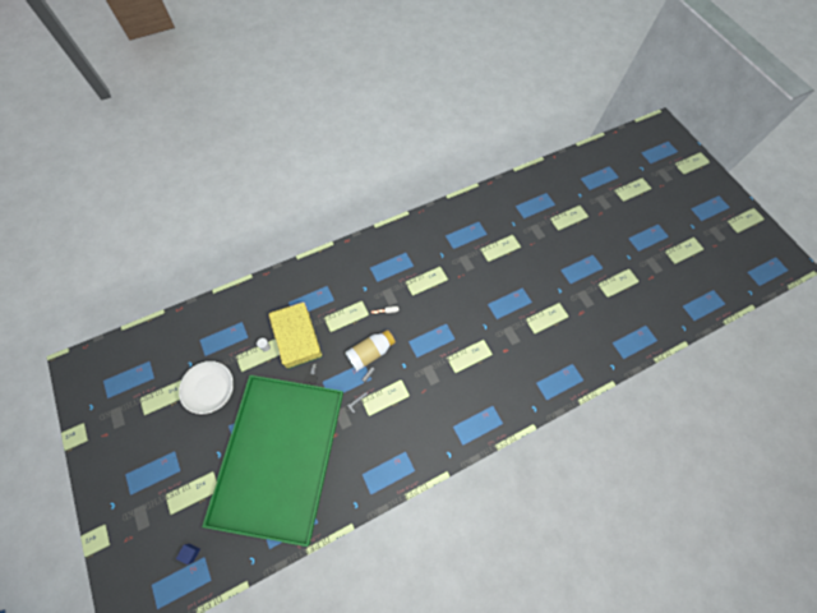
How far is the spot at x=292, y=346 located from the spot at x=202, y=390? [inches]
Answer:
7.6
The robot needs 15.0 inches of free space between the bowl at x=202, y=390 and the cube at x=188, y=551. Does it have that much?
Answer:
No
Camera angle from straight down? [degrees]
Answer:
23
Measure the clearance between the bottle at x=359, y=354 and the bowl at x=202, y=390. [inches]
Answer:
8.5
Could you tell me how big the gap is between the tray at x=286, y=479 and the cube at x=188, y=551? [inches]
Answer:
1.3
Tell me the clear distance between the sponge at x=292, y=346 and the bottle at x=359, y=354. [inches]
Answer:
1.9
